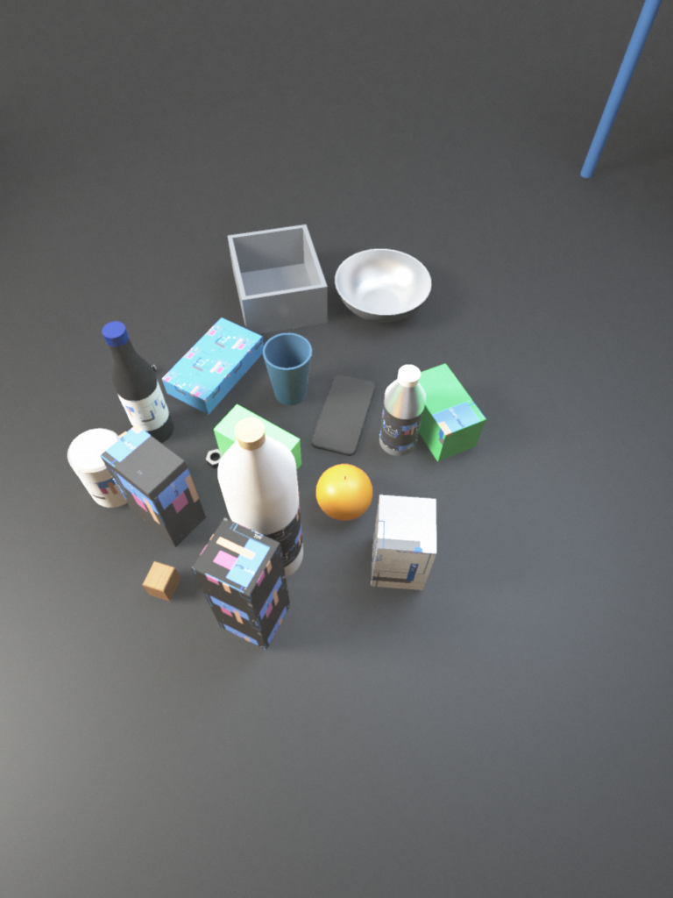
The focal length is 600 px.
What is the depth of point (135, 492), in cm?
78.6
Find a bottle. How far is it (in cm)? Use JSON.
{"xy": [402, 412], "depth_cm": 87.0}
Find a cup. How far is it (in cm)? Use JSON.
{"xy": [287, 357], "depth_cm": 100.3}
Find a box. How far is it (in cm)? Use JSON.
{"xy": [448, 414], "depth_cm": 91.9}
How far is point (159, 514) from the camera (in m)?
0.787
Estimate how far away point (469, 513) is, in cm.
91.2
